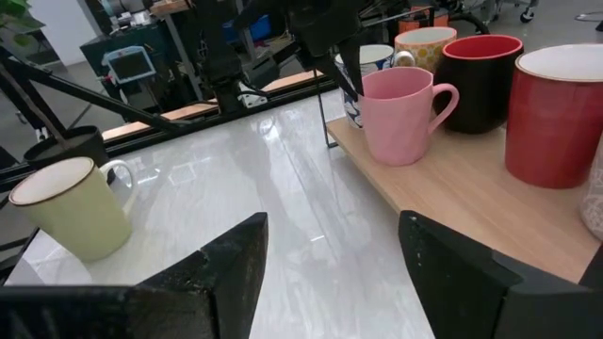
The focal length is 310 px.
nearer the camera? the red mug at (556, 106) or the wooden board at (459, 187) the red mug
For a 20 centimeters opening, is the pink mug at (394, 142) narrow enough? yes
What's the range from the camera to the grey patterned mug at (378, 57)? 39.6 centimeters
